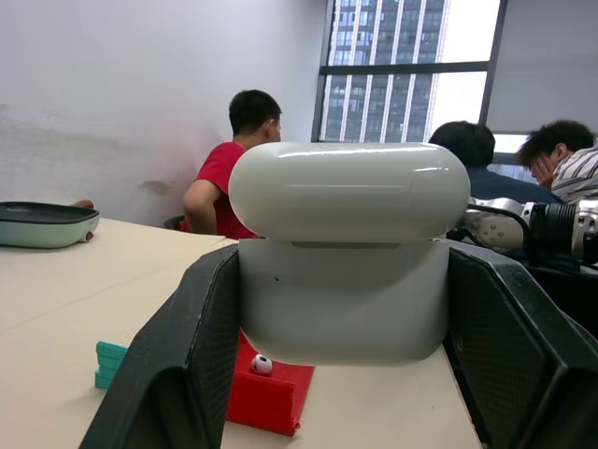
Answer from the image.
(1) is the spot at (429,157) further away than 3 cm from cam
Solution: yes
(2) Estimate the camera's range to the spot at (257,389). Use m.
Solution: 0.233 m
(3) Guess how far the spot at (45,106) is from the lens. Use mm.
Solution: 887 mm
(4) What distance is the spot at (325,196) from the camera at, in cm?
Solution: 7.6 cm
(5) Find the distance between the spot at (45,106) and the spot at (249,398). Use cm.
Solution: 95.8 cm
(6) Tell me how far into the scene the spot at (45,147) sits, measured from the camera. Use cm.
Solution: 89.9 cm
